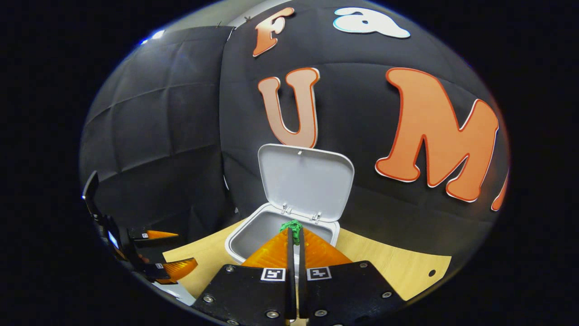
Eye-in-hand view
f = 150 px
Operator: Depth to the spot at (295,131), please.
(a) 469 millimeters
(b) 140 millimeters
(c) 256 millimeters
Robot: a
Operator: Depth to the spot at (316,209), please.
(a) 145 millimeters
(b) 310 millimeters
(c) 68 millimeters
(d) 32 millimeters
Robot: b
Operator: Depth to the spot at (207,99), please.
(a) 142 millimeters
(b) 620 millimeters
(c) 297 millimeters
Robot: b
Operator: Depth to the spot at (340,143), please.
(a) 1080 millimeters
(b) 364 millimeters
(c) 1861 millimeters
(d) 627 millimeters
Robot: b
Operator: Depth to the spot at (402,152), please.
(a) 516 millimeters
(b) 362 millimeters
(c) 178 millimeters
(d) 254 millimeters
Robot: d
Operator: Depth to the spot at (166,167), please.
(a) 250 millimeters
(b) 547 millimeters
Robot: b
